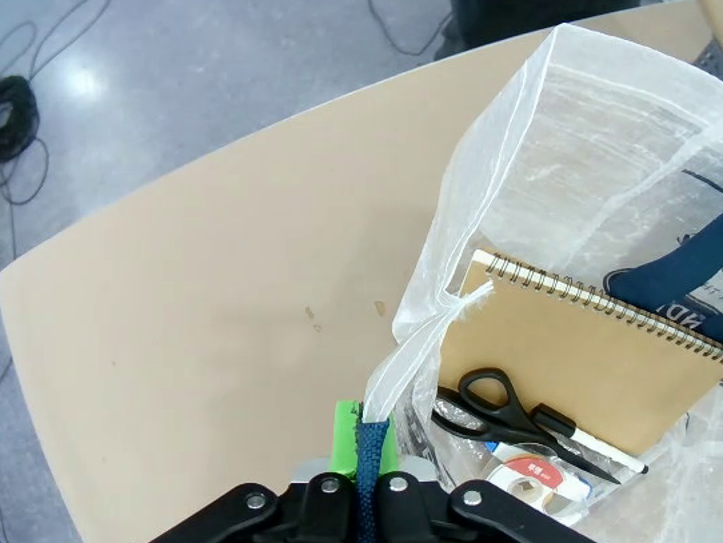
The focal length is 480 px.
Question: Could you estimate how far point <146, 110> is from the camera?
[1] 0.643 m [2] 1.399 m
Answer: 2

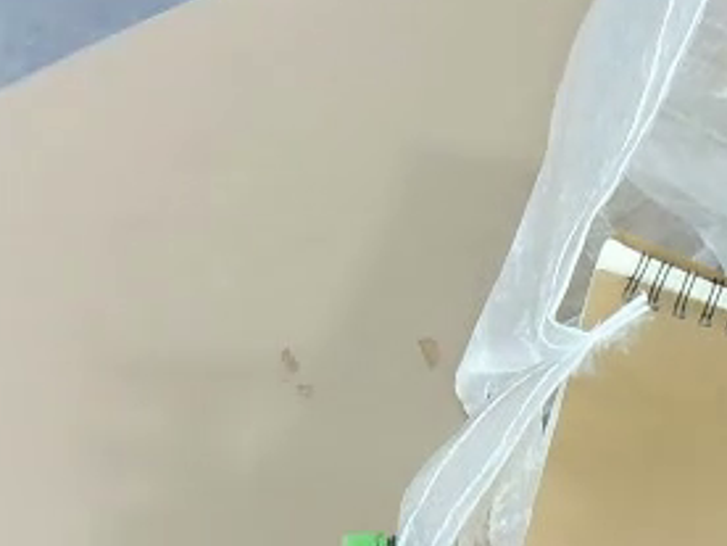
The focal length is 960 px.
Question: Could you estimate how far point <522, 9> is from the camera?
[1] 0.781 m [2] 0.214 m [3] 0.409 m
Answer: 3

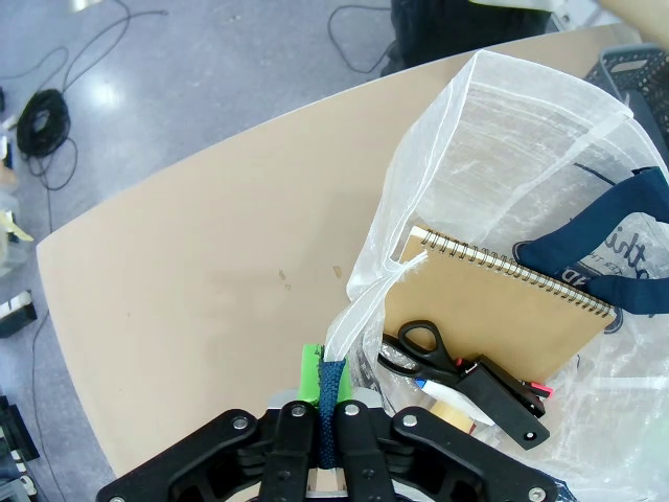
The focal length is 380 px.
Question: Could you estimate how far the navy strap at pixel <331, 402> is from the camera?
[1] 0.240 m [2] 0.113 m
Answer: 2

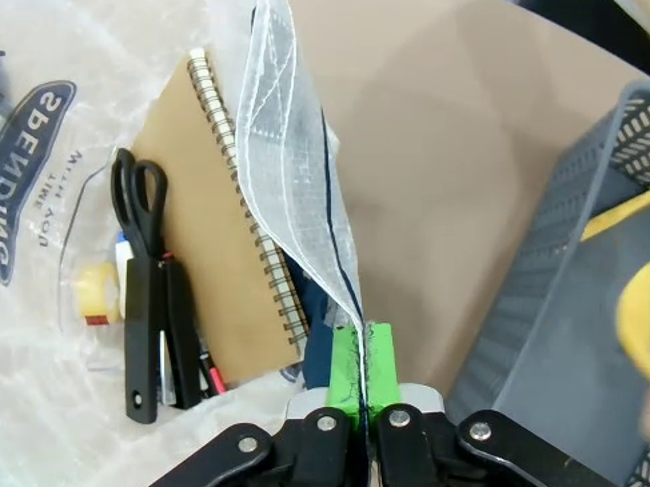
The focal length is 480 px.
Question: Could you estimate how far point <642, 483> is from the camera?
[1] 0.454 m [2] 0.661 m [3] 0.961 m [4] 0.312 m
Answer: 4

